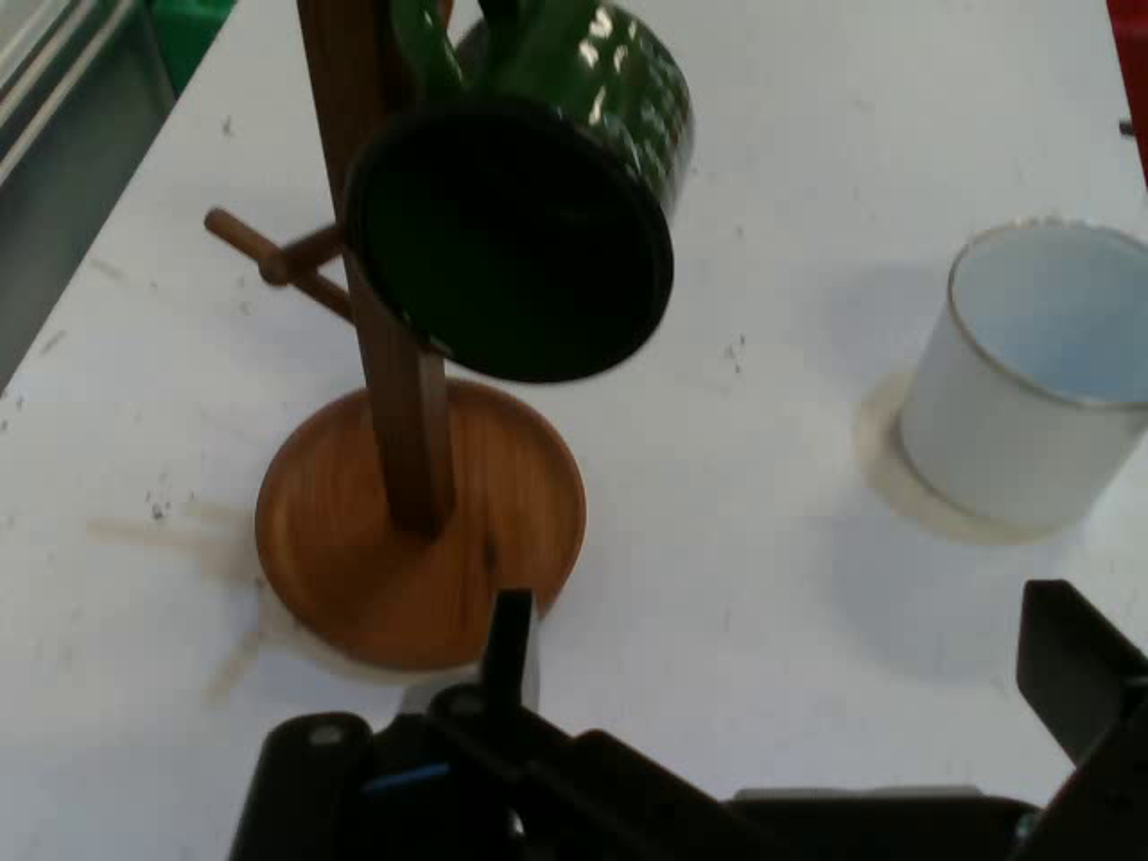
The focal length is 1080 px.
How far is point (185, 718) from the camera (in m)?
0.449
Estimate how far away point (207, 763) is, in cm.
43.8
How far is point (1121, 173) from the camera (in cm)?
66.6
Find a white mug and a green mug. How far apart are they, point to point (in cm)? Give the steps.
White mug: at (1026, 408), depth ~ 44.8 cm
Green mug: at (508, 214), depth ~ 35.9 cm
Offset across the image ~ 21.6 cm
Depth offset = 44.8 - 35.9 = 8.9 cm
Total distance = sqrt(offset across the image**2 + depth offset**2) = sqrt(21.6**2 + 8.9**2) = 23.4 cm
